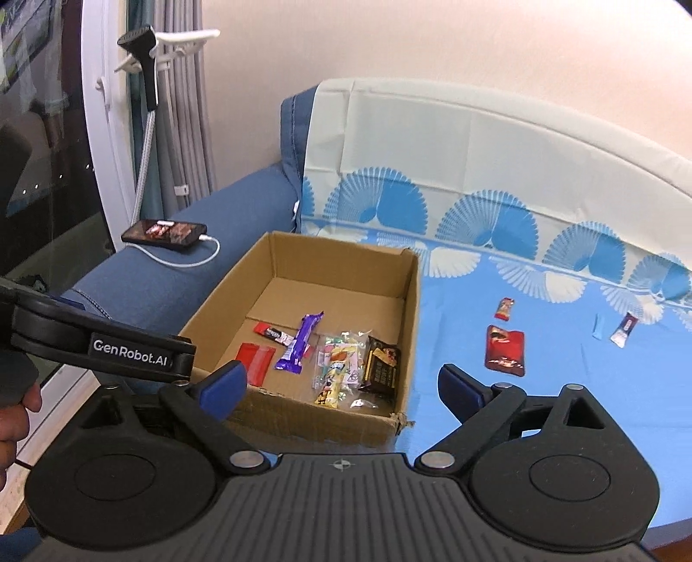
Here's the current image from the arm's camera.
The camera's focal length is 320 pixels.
In this photo, of the point at (x=522, y=240) and the point at (x=261, y=75), the one closer to the camera is the point at (x=522, y=240).
In this photo, of the point at (x=128, y=266) and the point at (x=393, y=44), the one closer to the camera is the point at (x=128, y=266).
In this photo, of the point at (x=271, y=277) and the point at (x=134, y=109), the one closer to the camera is the point at (x=271, y=277).
The distance from the camera to the point at (x=482, y=229) is 75.5 cm.
The actual distance between the point at (x=261, y=75) and the point at (x=128, y=266) is close to 82.2 cm.
